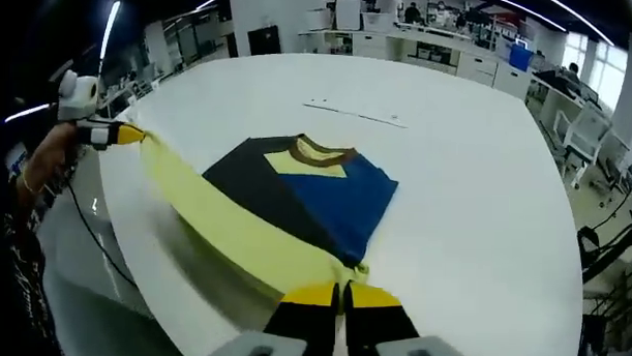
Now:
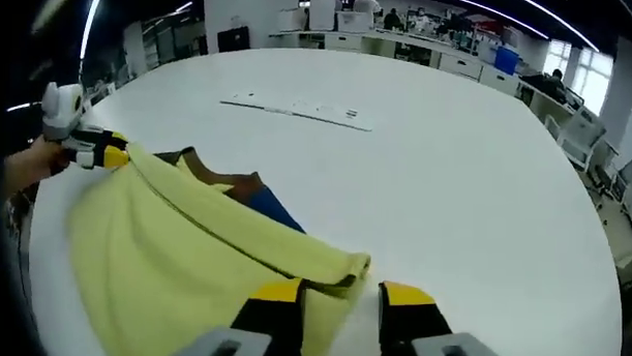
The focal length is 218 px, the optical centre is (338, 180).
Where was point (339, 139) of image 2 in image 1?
[390, 132]
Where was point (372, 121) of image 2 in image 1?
[407, 122]
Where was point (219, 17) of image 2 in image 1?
[247, 16]
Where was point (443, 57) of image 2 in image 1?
[461, 55]
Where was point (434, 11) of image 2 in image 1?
[453, 3]
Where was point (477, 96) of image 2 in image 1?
[480, 99]
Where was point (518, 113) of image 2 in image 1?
[513, 111]
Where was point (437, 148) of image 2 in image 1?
[443, 137]
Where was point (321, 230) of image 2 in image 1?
[390, 171]
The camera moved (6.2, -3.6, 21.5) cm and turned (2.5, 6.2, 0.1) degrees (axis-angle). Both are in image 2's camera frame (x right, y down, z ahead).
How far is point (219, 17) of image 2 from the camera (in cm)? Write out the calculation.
In image 1: (247, 16)
Lens distortion: too large to triangulate
Depth by eye ≈ 190.6 cm
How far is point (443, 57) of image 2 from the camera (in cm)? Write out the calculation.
In image 1: (461, 55)
Lens distortion: too large to triangulate
Depth by eye ≈ 157.2 cm
